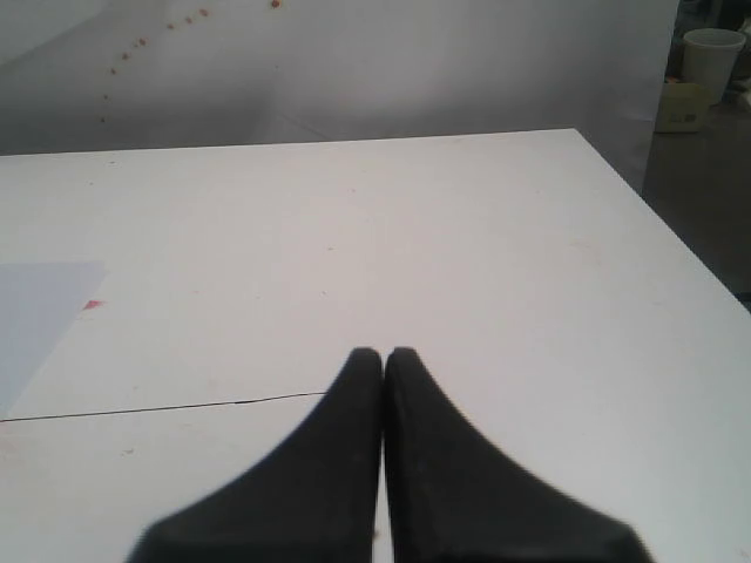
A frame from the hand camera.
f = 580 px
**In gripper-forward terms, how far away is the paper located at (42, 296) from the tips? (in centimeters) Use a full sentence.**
The forward offset of the paper located at (42, 296) from the gripper's fingertips along the gripper's pointing direction is 30.0 centimeters.

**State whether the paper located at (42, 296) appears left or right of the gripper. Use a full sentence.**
For alignment with the paper located at (42, 296), the direction of travel is left.

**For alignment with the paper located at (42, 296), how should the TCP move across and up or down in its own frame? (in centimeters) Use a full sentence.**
The in-plane displacement from the gripper axis to the paper located at (42, 296) amounts to 24.5 centimeters to the left and 10.7 centimeters down.

